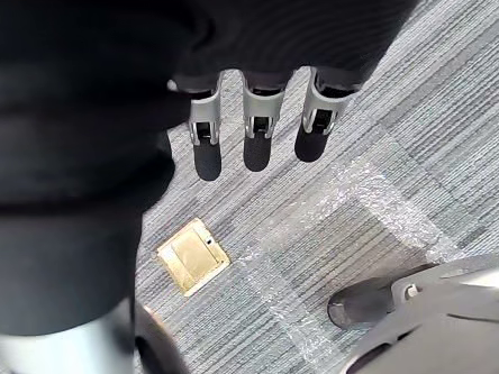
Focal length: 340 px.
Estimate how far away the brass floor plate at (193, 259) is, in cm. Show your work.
Real size ≈ 10.3 cm
Endpoints: (175, 234), (209, 280)
Size in pixels = sqrt((209 - 175)^2 + (280 - 234)^2) = 57 px
Depth = focal length * real size / size in pixels = 340 * 10.3 / 57 = 61.4 cm
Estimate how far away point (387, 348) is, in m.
0.17
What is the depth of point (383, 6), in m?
0.06
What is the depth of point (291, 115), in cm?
61.5
